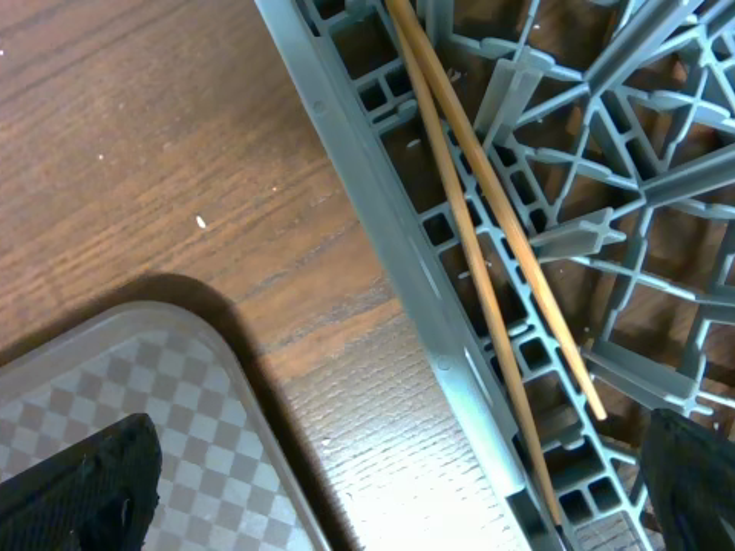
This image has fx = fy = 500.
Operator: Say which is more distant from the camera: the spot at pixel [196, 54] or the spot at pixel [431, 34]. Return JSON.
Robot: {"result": "spot at pixel [196, 54]"}
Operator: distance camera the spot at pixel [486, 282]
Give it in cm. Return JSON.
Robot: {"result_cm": 20.6}
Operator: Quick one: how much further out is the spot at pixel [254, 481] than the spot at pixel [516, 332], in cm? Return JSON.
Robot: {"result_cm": 3.7}
